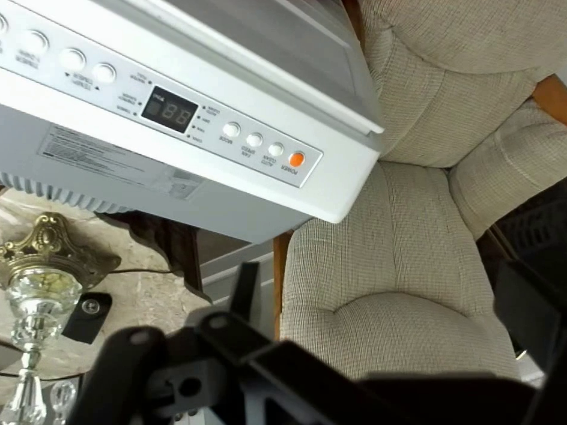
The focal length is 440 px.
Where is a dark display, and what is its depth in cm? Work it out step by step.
Pixel: (170, 110)
Edge pixels: (163, 125), (177, 94)
Size in the image = sqrt((177 - 163)**2 + (125 - 94)**2) = 34 px
Real size ~ 2.9 cm
Depth = focal length * real size / size in the image = 440 * 2.9 / 34 = 37.5 cm
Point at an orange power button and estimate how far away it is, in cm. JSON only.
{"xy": [297, 159], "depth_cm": 44.9}
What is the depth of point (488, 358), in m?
0.894
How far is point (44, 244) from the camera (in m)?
0.733
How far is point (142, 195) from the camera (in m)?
0.477
